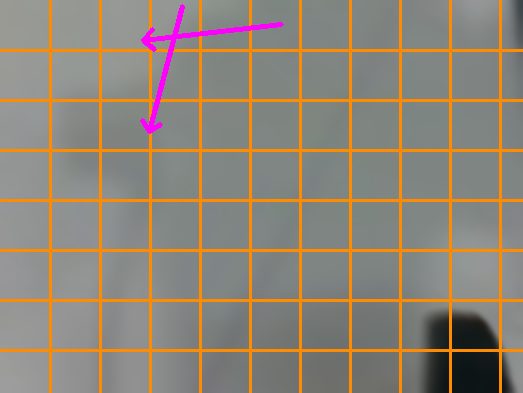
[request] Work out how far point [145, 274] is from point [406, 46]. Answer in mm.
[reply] 93 millimeters
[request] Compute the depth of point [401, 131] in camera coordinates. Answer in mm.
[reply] 259 millimeters
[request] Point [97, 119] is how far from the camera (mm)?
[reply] 256 millimeters
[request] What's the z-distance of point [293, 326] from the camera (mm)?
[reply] 275 millimeters
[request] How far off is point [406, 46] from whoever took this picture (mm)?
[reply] 251 millimeters
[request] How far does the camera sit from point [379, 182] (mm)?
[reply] 263 millimeters
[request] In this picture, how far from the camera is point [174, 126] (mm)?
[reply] 257 millimeters
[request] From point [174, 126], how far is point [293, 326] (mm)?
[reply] 65 millimeters
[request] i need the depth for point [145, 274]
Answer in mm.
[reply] 271 millimeters
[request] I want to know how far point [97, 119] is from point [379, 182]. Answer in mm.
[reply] 76 millimeters
